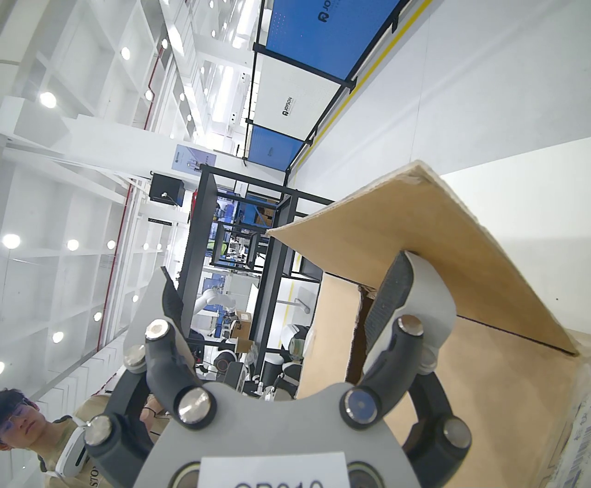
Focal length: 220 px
point (465, 77) z distance from camera:
108cm.
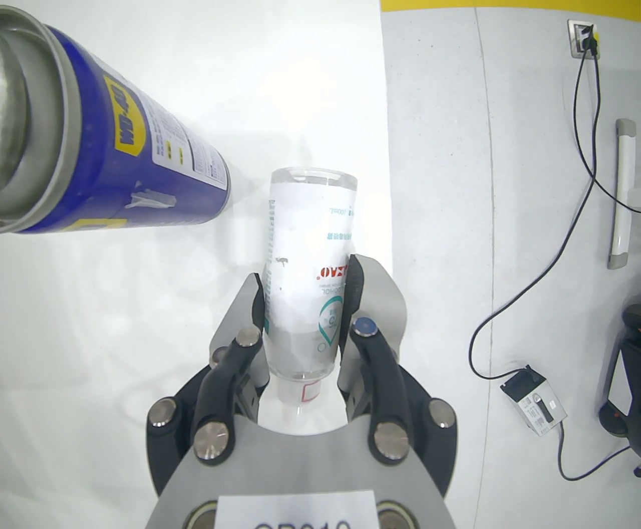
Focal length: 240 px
point (303, 283) z distance from camera:
10cm.
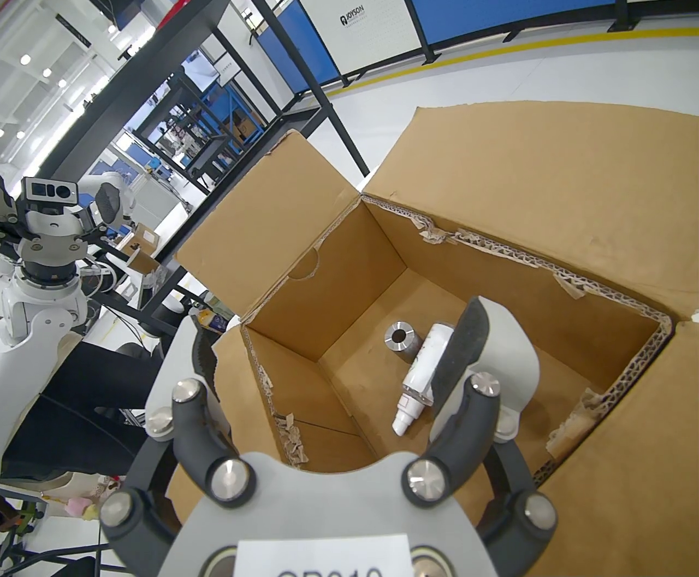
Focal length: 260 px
point (308, 411) z distance from camera:
28cm.
